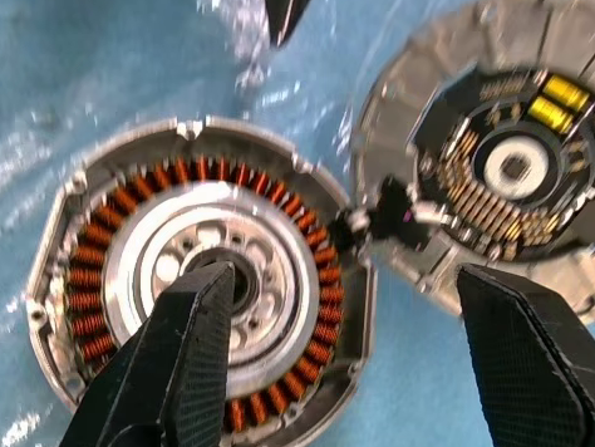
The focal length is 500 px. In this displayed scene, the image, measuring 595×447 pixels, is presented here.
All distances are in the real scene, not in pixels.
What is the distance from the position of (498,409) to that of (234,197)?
0.289 ft

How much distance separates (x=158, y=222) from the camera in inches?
5.17

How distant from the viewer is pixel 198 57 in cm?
18.3

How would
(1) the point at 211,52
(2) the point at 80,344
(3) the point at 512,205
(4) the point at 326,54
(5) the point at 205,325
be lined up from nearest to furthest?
(5) the point at 205,325 < (2) the point at 80,344 < (3) the point at 512,205 < (1) the point at 211,52 < (4) the point at 326,54

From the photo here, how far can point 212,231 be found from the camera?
0.136 m

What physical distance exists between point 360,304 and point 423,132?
2.07 inches

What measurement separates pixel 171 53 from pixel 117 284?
94 mm

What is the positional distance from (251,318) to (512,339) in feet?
0.239

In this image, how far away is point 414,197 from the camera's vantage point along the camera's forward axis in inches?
5.74

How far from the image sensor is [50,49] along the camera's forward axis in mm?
160

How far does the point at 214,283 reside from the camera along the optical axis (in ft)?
0.298

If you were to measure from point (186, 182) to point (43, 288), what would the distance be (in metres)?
0.045

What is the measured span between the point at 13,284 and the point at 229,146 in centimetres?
7.1

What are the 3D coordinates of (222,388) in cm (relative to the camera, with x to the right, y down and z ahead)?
(-1.3, 2.9, 8.8)

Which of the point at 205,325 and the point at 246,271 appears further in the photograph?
the point at 246,271

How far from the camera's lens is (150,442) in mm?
60

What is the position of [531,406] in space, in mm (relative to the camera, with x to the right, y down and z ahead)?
(34, 26, 71)

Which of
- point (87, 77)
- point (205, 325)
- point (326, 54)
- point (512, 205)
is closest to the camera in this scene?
point (205, 325)

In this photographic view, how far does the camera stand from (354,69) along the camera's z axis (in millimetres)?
212

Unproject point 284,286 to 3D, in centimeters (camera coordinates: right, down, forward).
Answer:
(-0.4, 1.8, 14.0)

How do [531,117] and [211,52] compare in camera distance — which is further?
[211,52]

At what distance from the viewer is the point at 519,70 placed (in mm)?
132
